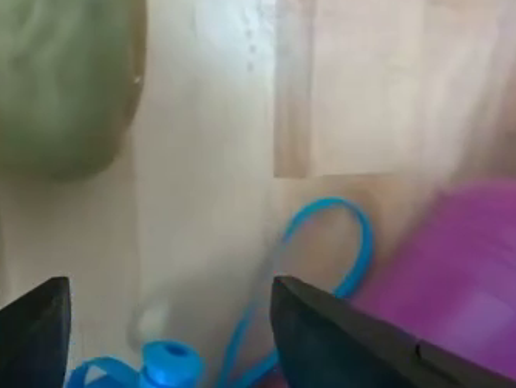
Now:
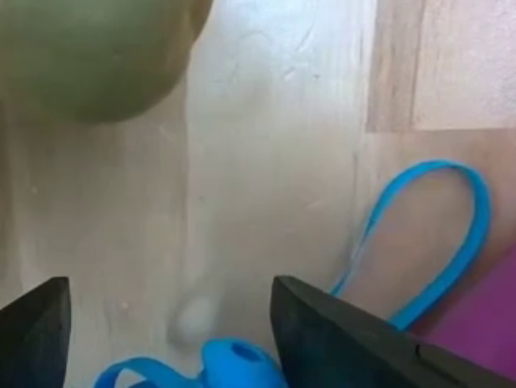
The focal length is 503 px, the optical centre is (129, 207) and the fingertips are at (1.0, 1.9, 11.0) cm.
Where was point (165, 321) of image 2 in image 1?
[125, 327]
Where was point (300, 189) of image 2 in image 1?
[225, 222]
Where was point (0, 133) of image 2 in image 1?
out of view
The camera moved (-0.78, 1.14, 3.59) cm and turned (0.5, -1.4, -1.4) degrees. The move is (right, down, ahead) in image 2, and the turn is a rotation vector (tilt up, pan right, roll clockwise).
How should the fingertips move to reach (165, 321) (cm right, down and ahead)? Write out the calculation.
Match in image 1: (125, 327)
Lens distortion: small
Corrected for the turn = (125, 327) rotated by (-0.5, 1.4, 1.4) degrees = (134, 332)
Shift in x = 134 - 165 = -31 px
Pixels from centre = 134 - 129 = 5 px
Depth = (focal length × move right - pixels from centre × move ahead) / shift = (503 × (-0.78) - 5 × 3.59) / (-31) = (-392.34 - 17.95) / (-31) = -410.29 / (-31) = 13.2 cm
Right of the camera = (x - centre x) × depth / focal length = (165 - 129) × 13.2 / 503 = 0.9 cm
Down from the camera = (y - centre y) × depth / focal length = (321 - 207) × 13.2 / 503 = 3.0 cm
From the fingertips = (right, down, depth) - fingertips = (0.9, 3.0, 13.2) - (1.0, 1.9, 11.0) = (-0.1, 1.1, 2.2) cm
Would the fingertips close on that exact spot? no
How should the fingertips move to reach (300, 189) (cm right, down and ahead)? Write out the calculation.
Match in image 1: (225, 222)
Lens distortion: small
Corrected for the turn = (225, 222) rotated by (-0.5, 1.4, 1.4) degrees = (237, 229)
Shift in x = 237 - 300 = -63 px
Pixels from centre = 237 - 129 = 108 px
Depth = (focal length × move right - pixels from centre × move ahead) / shift = (503 × (-0.78) - 108 × 3.59) / (-63) = (-392.34 - 387.72) / (-63) = -780.06 / (-63) = 12.4 cm
Right of the camera = (x - centre x) × depth / focal length = (300 - 129) × 12.4 / 503 = 4.2 cm
Down from the camera = (y - centre y) × depth / focal length = (189 - 207) × 12.4 / 503 = -0.4 cm
From the fingertips = (right, down, depth) - fingertips = (4.2, -0.4, 12.4) - (1.0, 1.9, 11.0) = (3.2, -2.3, 1.4) cm
Would the fingertips close on that exact spot? no
